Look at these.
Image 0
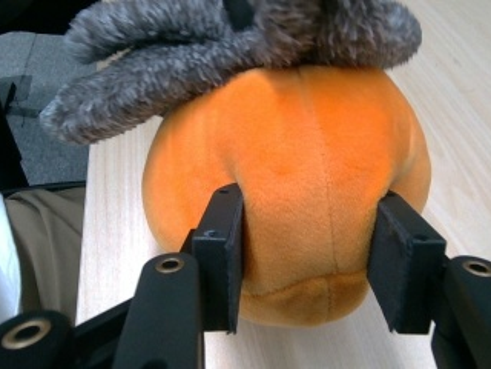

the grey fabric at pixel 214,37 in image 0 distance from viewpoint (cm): 11
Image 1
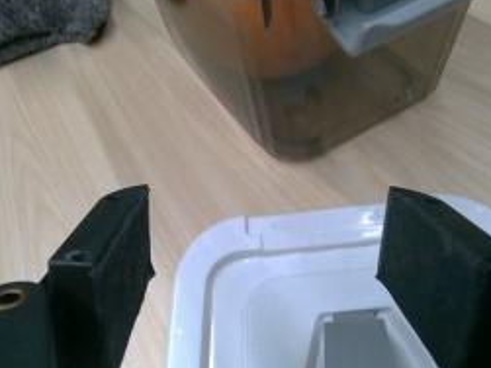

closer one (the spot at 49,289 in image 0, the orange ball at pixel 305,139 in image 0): orange ball at pixel 305,139 in image 0
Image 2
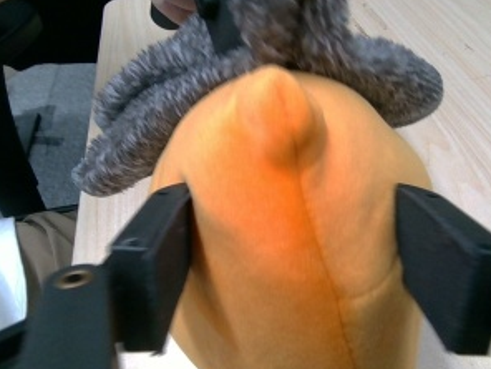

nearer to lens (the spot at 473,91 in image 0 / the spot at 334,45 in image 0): spot at 334,45 in image 0
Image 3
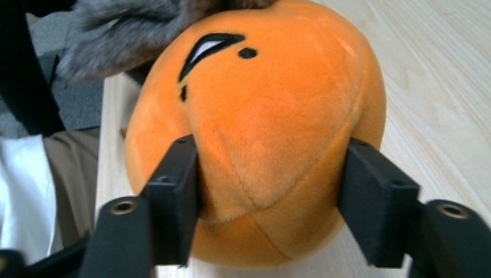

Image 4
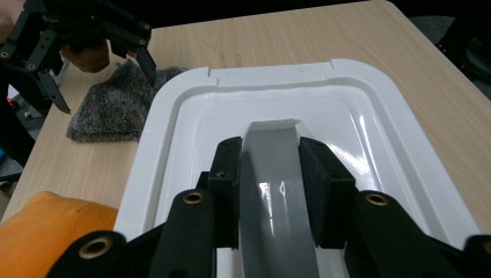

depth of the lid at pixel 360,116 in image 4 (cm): 17
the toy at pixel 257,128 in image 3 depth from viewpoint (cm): 8
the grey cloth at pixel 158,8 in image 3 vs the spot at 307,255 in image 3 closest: spot at 307,255 in image 3
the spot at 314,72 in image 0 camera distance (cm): 9
